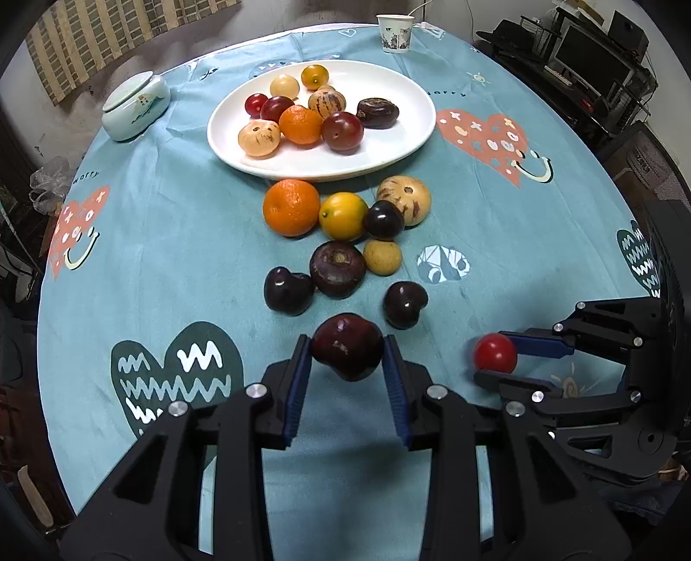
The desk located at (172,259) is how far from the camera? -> It's 0.203 m away.
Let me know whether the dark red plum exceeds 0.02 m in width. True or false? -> true
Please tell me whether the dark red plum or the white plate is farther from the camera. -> The white plate, I'd say.
